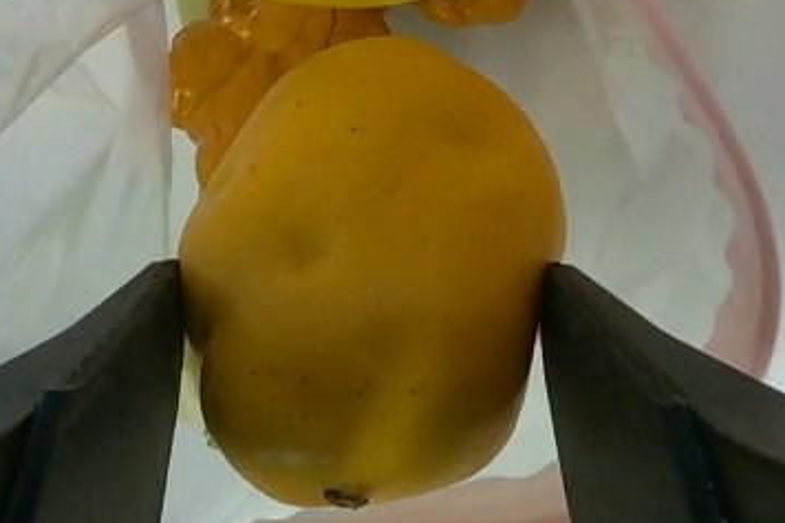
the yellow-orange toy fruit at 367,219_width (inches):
2.2
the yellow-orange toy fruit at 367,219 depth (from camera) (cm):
12.7
